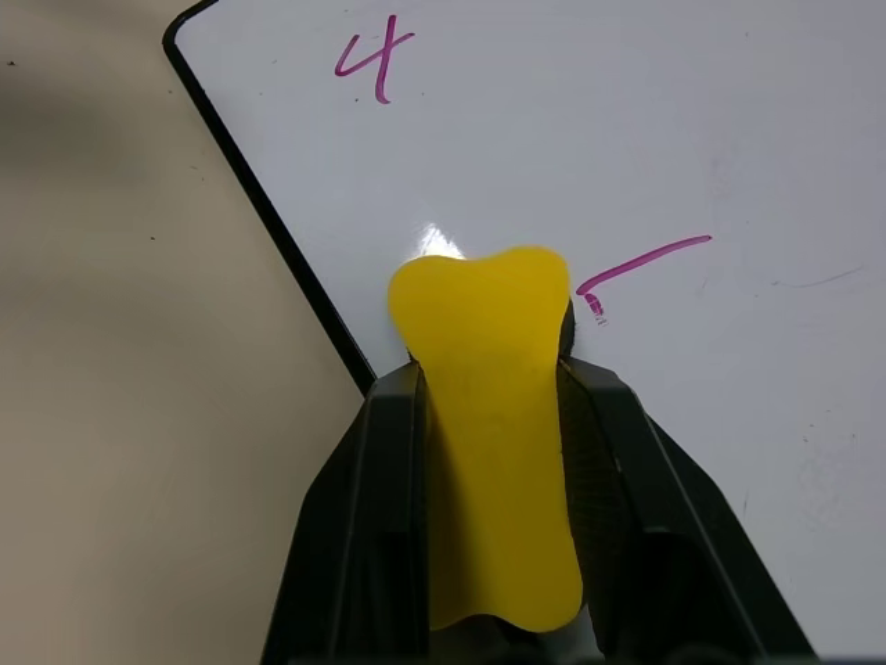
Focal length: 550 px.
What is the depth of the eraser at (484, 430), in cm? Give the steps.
True size ≈ 6.0 cm
Edges: (477, 260), (492, 614)
Size in the image = sqrt((492 - 477)^2 + (614 - 260)^2) = 354 px
Distance = focal length * true size / size in the image = 550 * 6.0 / 354 = 9.3 cm
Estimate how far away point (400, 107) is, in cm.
15.4
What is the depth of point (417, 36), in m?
0.164
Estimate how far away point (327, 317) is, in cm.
12.6
